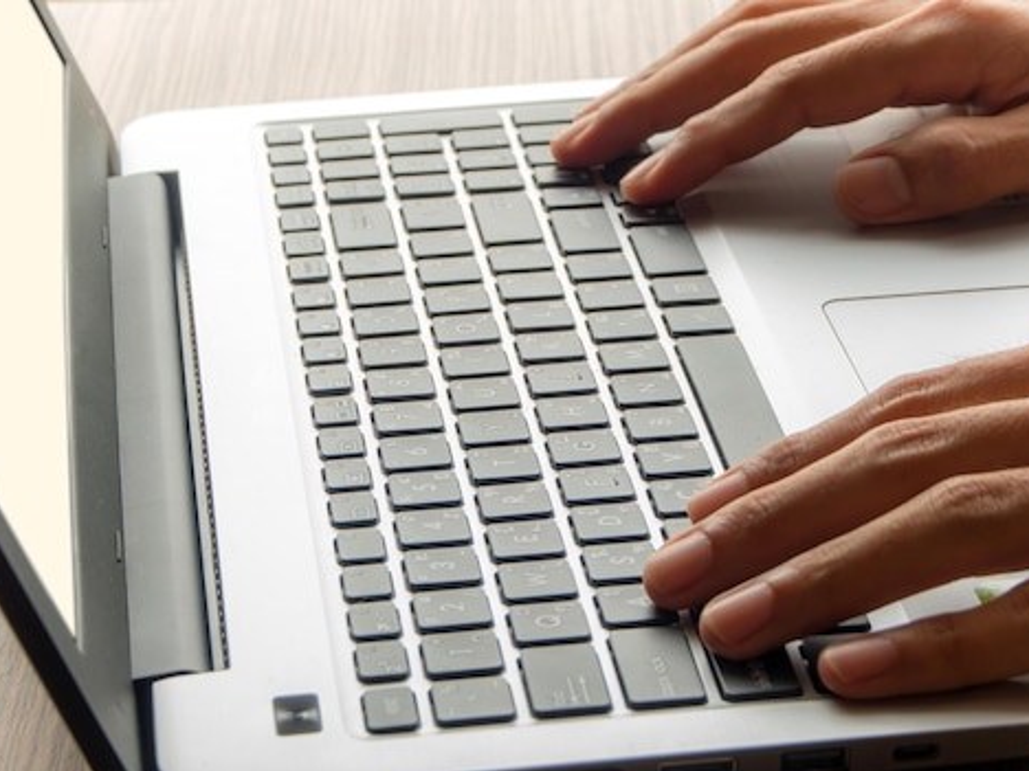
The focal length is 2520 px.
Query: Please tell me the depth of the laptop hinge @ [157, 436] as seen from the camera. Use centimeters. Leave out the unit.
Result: 123.9
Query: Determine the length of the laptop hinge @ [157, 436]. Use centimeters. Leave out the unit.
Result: 24.4
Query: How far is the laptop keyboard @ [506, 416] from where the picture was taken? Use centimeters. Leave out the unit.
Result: 124.1
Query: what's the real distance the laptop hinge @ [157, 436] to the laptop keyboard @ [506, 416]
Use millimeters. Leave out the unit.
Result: 172
